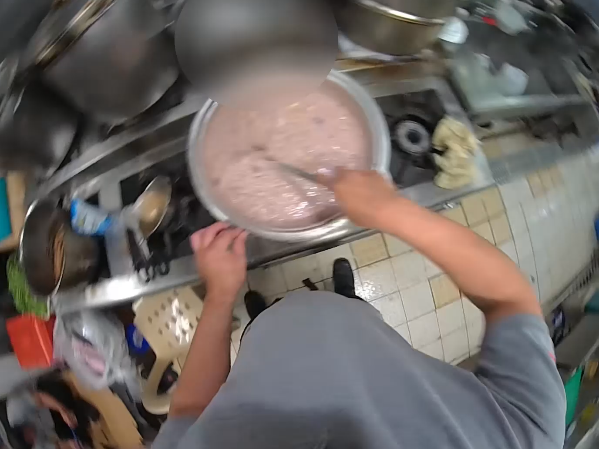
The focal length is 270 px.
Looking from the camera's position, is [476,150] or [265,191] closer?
[265,191]

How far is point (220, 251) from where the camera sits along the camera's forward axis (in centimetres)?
46.5

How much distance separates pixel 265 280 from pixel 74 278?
1104 millimetres

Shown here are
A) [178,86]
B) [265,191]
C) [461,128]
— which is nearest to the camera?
[265,191]

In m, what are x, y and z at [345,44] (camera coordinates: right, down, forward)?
(0.142, -0.548, 0.673)

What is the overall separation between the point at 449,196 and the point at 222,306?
716mm

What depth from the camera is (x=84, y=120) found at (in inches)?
25.22

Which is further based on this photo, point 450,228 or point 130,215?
point 130,215

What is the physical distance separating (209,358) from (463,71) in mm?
1202

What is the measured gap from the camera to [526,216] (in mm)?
1705

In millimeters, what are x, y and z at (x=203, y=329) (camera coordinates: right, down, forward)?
(-173, 190, 438)

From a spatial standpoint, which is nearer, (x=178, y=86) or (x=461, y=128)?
(x=178, y=86)

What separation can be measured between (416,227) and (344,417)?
26.1 cm

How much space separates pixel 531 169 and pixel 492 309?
2.466 m

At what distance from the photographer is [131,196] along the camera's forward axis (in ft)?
2.469

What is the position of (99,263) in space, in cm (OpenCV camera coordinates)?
(-65.7, 12.7, 69.7)

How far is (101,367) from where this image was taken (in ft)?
3.129

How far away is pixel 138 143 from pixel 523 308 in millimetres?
1054

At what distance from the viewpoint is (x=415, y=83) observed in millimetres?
783

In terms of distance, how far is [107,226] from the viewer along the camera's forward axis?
2.362 ft

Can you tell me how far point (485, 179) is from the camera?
0.762 metres

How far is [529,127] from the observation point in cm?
170.7

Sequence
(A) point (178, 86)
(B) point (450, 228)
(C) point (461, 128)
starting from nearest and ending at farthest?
1. (B) point (450, 228)
2. (A) point (178, 86)
3. (C) point (461, 128)
